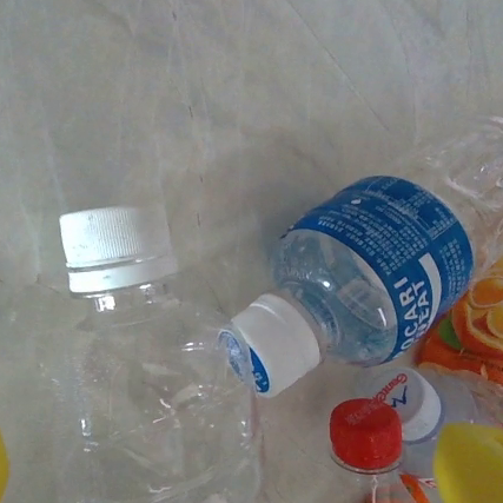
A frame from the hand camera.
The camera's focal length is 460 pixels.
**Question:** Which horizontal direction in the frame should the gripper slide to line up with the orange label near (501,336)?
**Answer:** Right

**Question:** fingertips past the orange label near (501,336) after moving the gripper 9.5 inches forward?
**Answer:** Yes

